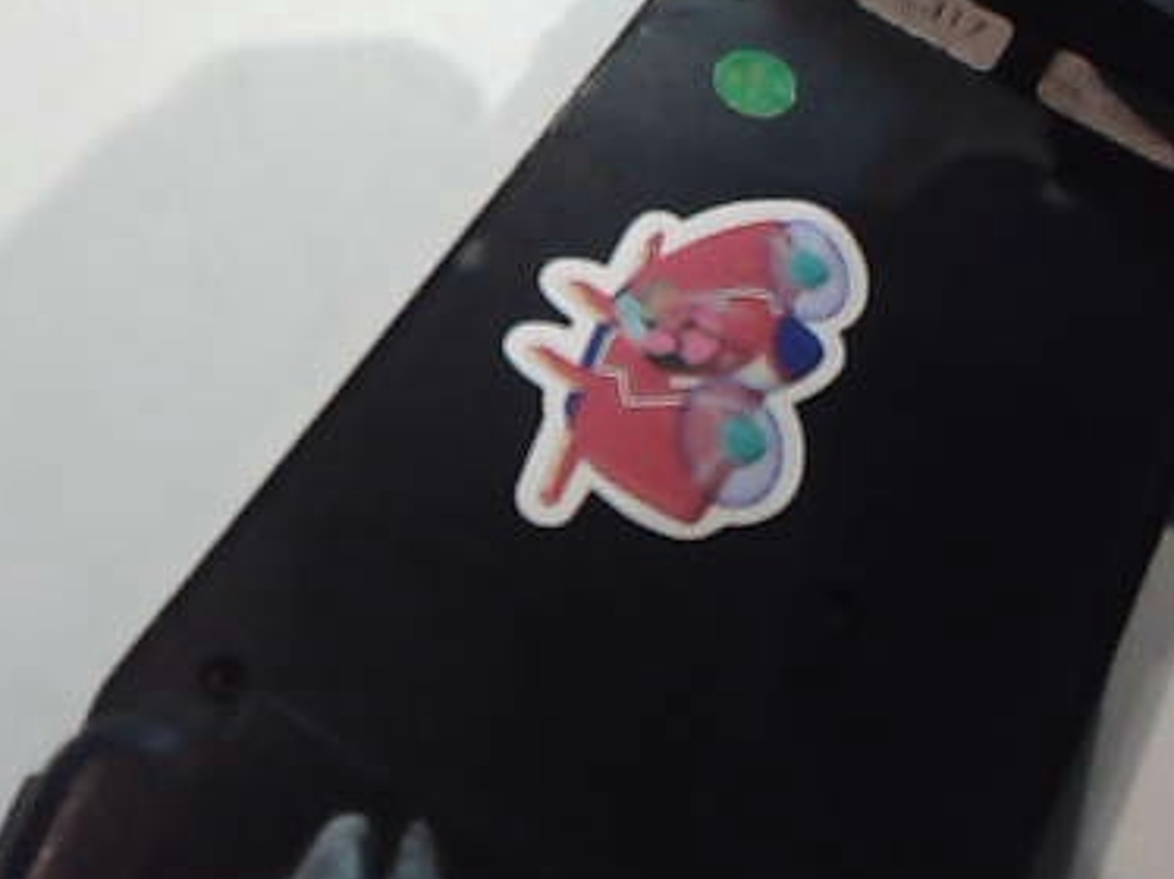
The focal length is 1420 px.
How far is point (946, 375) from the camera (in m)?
0.154
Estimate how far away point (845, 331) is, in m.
0.155
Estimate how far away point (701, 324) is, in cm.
15.2
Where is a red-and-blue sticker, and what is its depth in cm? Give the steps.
Location: (682, 362)
Edge pixels: (522, 370), (836, 370)
Size in pixels = 836 - 522 = 314 px
True size: about 3.4 cm
Depth = focal length * true size / size in pixels = 1420 * 3.4 / 314 = 15.4 cm
